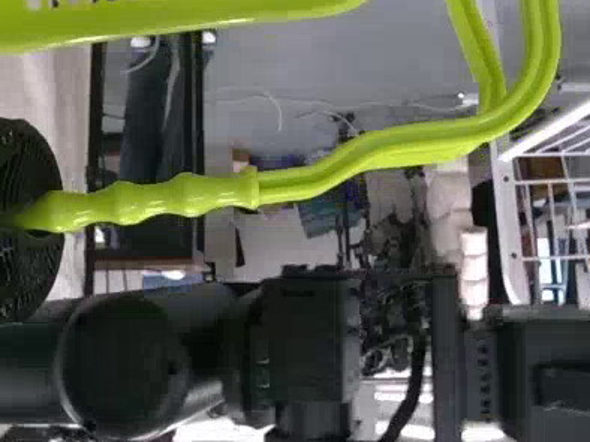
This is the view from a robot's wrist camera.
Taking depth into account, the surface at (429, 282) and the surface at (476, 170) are 2984 mm apart.
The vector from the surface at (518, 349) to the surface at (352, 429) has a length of 93 mm.
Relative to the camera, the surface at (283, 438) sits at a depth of 287 mm.
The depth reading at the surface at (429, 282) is 284 mm.
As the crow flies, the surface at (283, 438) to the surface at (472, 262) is 2734 mm.
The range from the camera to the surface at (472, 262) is 2882 mm.
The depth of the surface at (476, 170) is 3120 mm.
